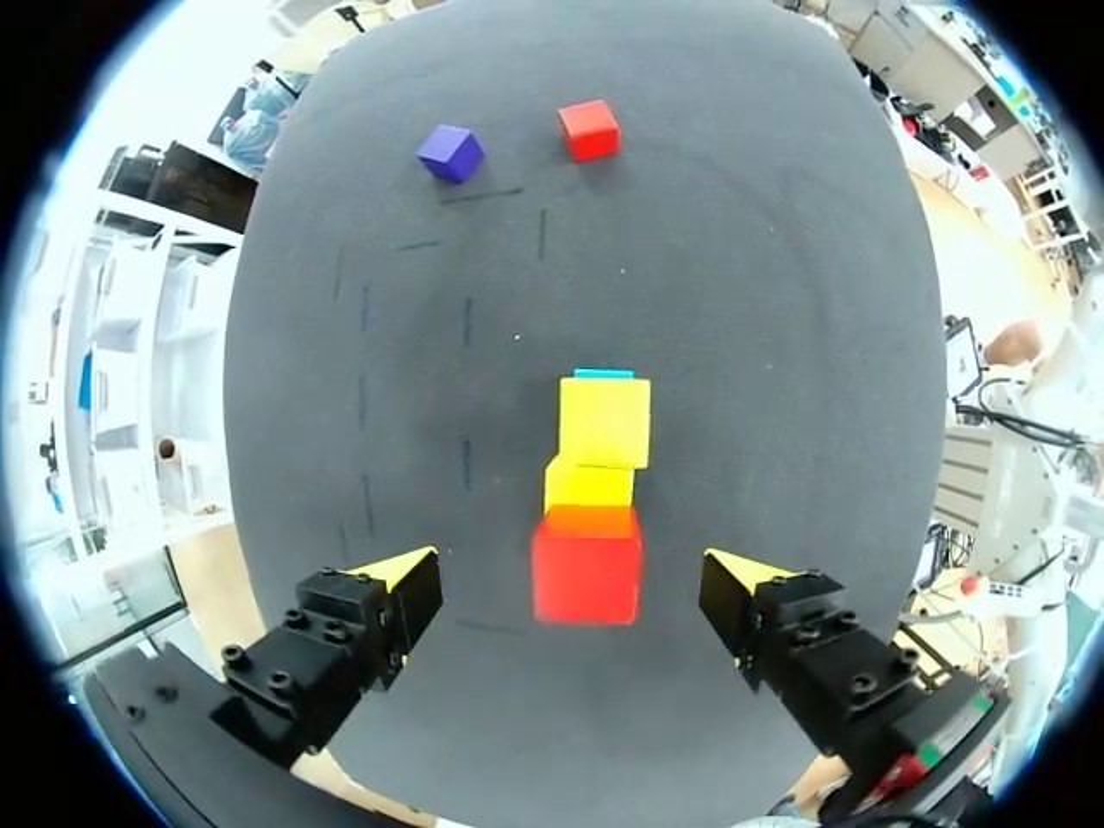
The yellow cube at pixel column 604, row 413 narrower than 6.9 centimeters?
yes
Relative to the purple cube at pixel column 451, row 154, is the red cube at pixel column 589, row 547 up or down in the image?
down
Is the purple cube at pixel column 451, row 154 a place that the yellow cube at pixel column 604, row 413 reaches by moving closer to the camera or farther from the camera?
farther
The red cube at pixel column 589, row 547 stays put; to reach it, must the purple cube at pixel column 451, row 154 move farther from the camera or closer to it?
closer
is the red cube at pixel column 589, row 547 down or up from the yellow cube at pixel column 604, row 413 in the frame
down
